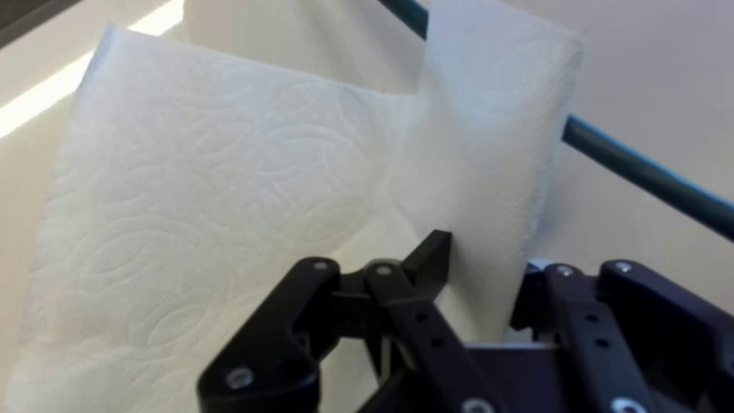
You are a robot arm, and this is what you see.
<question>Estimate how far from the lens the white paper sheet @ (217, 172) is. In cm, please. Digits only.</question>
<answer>17.6</answer>
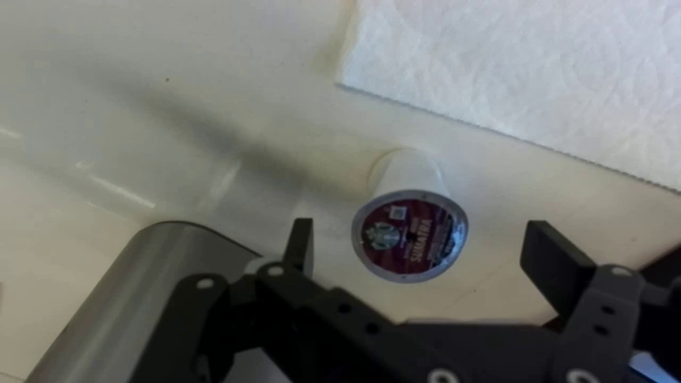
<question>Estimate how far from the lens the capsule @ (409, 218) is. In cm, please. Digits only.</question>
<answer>16.5</answer>
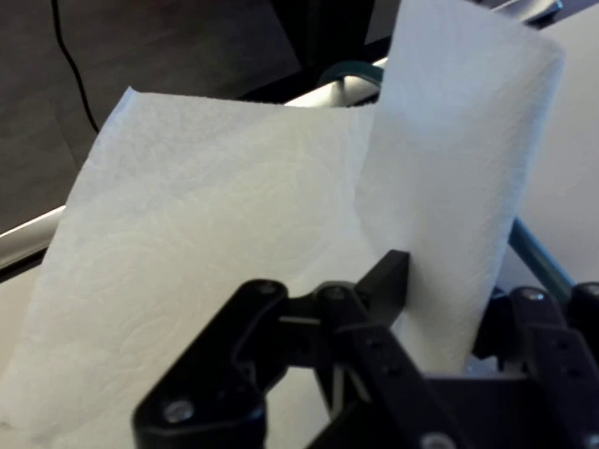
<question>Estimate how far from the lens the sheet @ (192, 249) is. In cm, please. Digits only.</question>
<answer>20.2</answer>
